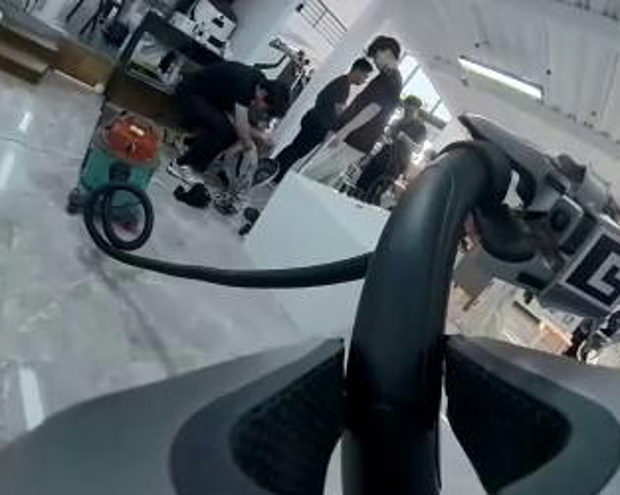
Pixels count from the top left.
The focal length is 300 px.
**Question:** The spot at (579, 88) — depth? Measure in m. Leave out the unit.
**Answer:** 2.01

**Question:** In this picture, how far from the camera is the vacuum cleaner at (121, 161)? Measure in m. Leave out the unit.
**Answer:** 1.20

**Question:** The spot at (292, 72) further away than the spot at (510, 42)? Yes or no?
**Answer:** yes

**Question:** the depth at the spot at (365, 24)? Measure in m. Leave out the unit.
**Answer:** 3.09

